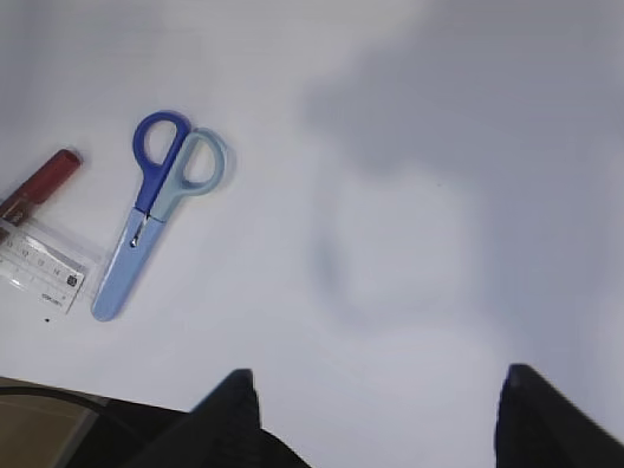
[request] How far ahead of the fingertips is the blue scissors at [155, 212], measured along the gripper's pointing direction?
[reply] Looks like 20.1 centimetres.
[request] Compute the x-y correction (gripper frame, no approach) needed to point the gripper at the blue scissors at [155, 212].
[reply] Move the gripper 11.5 centimetres left and 3.3 centimetres down.
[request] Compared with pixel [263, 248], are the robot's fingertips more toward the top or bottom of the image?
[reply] The robot's fingertips are closer to the bottom edge than pixel [263, 248].
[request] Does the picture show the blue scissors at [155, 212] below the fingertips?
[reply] No.
